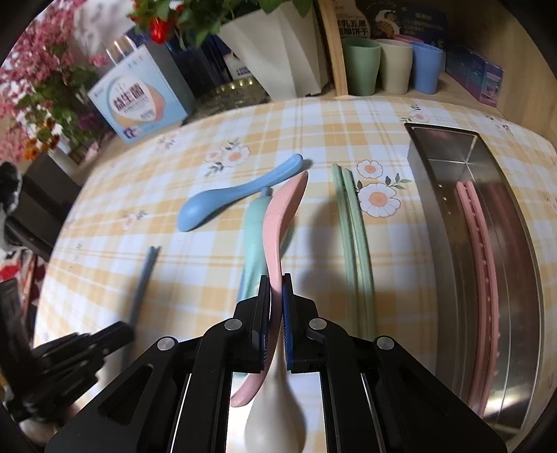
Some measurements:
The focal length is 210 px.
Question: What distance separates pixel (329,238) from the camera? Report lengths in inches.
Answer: 6.6 in

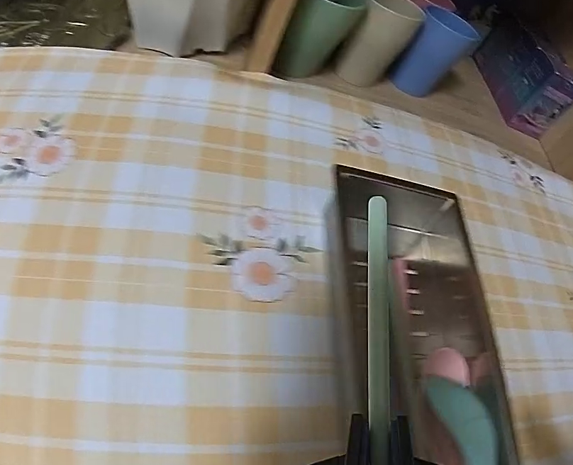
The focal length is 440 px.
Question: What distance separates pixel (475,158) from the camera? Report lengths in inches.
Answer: 16.4 in

